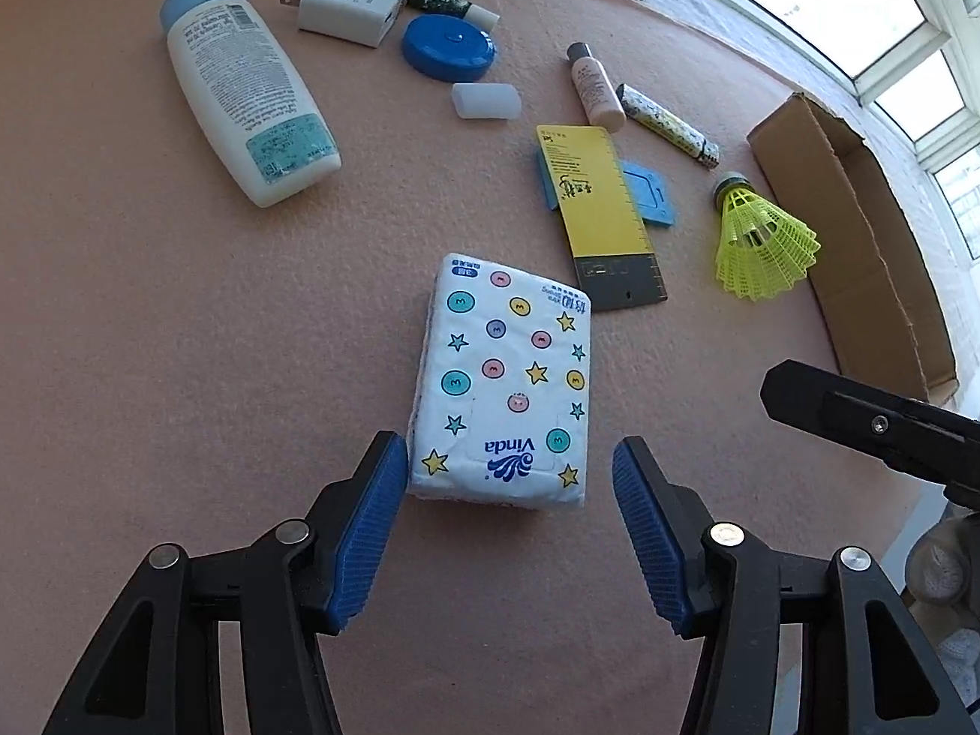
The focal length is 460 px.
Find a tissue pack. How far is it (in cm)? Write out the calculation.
Position in the image: (506, 387)
Edge pixels: (417, 374), (590, 390)
Span in pixels = √((590 - 417)² + (390 - 374)²) = 174 px
Actual span ≈ 5.3 cm
Distance = focal length × actual span / span in pixels = 460 × 5.3 / 174 = 14.0 cm
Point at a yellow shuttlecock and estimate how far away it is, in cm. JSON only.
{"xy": [761, 241], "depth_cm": 21.4}
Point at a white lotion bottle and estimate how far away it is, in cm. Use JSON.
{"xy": [247, 87], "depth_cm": 13.6}
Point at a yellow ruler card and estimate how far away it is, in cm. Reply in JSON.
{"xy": [603, 214], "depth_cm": 20.8}
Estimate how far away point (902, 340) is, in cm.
21.9
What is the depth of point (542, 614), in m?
0.137
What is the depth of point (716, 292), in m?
0.235
